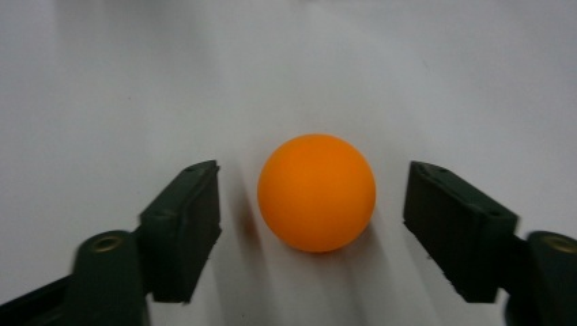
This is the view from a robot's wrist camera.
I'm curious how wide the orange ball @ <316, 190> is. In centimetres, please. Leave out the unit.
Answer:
3.7
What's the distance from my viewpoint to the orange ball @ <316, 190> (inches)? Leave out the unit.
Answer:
3.4
